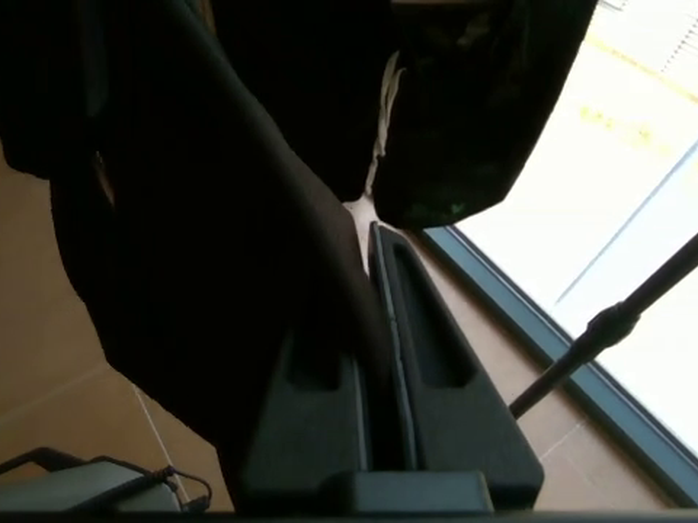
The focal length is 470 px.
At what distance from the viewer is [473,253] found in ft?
5.14

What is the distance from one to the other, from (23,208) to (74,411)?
29.64 inches

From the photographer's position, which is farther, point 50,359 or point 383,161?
point 50,359

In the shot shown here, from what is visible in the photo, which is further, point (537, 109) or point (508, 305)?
point (508, 305)

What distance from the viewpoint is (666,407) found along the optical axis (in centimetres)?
129.2

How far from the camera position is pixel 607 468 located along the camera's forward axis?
1.24 metres

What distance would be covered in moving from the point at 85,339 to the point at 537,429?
49.23 inches

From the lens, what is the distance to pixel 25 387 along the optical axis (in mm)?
1158

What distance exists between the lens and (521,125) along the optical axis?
620 mm

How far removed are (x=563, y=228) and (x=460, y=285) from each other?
352 mm

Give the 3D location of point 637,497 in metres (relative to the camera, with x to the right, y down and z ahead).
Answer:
(0.731, 0.599, 1.209)

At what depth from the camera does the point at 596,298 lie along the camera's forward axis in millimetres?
1418

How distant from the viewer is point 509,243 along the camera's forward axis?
5.419 feet

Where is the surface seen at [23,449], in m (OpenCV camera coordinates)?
(-0.775, 0.451, 1.074)

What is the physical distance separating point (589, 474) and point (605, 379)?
263 millimetres

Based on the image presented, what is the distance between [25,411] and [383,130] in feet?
3.75

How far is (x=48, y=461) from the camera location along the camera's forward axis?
0.87 m

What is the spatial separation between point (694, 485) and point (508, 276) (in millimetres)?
701

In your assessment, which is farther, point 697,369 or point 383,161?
point 697,369

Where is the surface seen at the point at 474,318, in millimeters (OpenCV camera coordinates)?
(391, 177, 1472)

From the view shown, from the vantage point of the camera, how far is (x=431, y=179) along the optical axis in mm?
698
